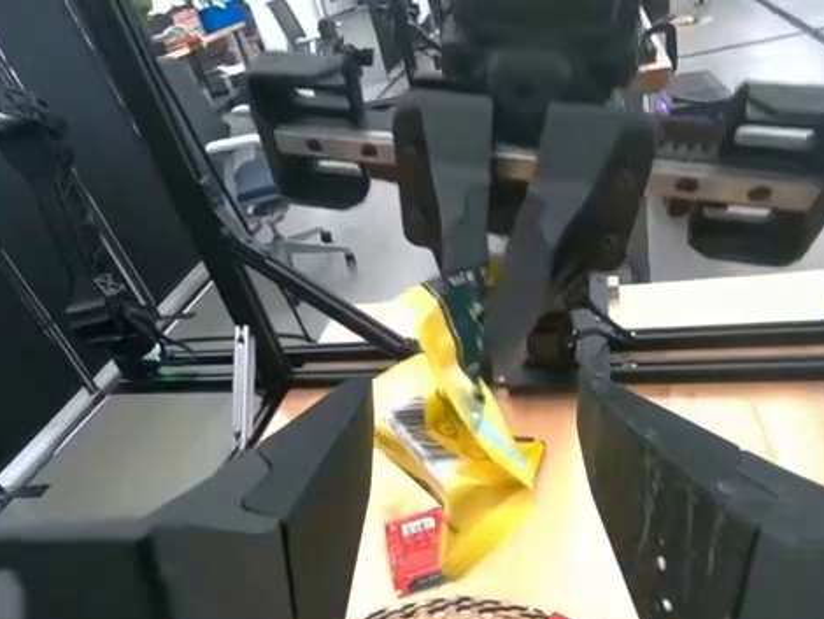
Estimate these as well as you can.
> From the tips of the fingers, how far is it to the sachet at x=458, y=412? Report lengths in centimetres.
0.7cm
